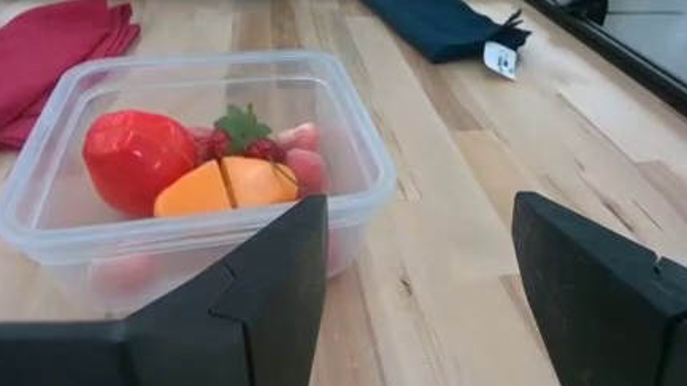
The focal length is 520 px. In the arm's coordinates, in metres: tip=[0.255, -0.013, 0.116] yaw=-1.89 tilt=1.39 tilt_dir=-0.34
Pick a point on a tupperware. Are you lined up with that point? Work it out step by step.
Tupperware: at (30, 208)
Going straight down, the gripper lands: below the image
Offset right in the image ≈ -0.146 m
Offset up in the image ≈ 0.079 m
Image right, in the arm's axes = (cos(yaw), sin(yaw)) = (cos(-1.89), sin(-1.89)) = (-0.314, -0.949)
Image up, in the arm's axes = (-sin(yaw), cos(yaw)) = (0.949, -0.314)
Move = offset right × image right + offset up × image up = -0.146 × (-0.314, -0.949) + 0.079 × (0.949, -0.314) = (0.121, 0.114) m
Target = tip + move = (0.255, -0.013) + (0.121, 0.114) = (0.376, 0.101) m
Length of the move = √(0.121² + 0.114²) = 0.166 m
Lined up (within 0.02 m)? 0.166 ≥ 0.02, so no
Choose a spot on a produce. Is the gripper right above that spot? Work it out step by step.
Produce: at (181, 159)
Going straight down, the gripper lands: below the image
Offset right in the image ≈ -0.109 m
Offset up in the image ≈ 0.155 m
Image right, in the arm's axes = (cos(yaw), sin(yaw)) = (cos(-1.89), sin(-1.89)) = (-0.314, -0.949)
Image up, in the arm's axes = (-sin(yaw), cos(yaw)) = (0.949, -0.314)
Move = offset right × image right + offset up × image up = -0.109 × (-0.314, -0.949) + 0.155 × (0.949, -0.314) = (0.181, 0.055) m
Target = tip + move = (0.255, -0.013) + (0.181, 0.055) = (0.436, 0.042) m
Length of the move = √(0.181² + 0.055²) = 0.189 m
Lined up (within 0.02 m)? 0.189 ≥ 0.02, so no
